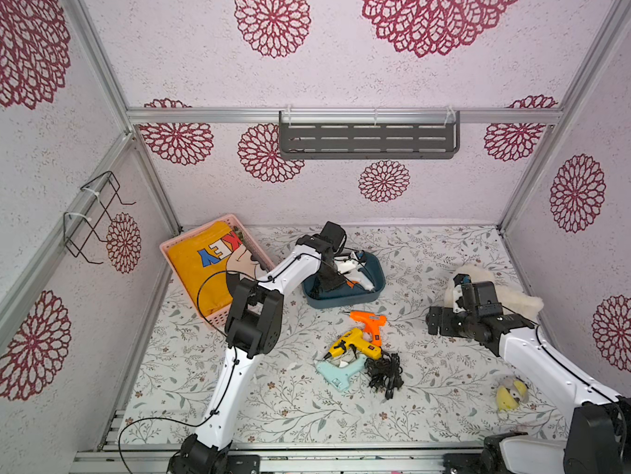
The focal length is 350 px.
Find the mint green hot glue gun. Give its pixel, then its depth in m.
(339, 376), 0.878 m
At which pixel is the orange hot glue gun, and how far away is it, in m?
(372, 322), 0.979 m
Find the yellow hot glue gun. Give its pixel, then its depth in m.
(353, 338), 0.940 m
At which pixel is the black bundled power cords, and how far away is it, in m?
(385, 373), 0.874 m
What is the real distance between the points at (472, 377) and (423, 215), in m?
0.59
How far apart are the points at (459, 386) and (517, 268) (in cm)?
53.0
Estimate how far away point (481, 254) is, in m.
1.17
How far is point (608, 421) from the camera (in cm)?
41.9
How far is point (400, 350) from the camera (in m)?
0.95
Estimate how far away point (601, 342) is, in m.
0.85
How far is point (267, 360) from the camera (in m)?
0.93
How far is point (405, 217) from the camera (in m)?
1.28
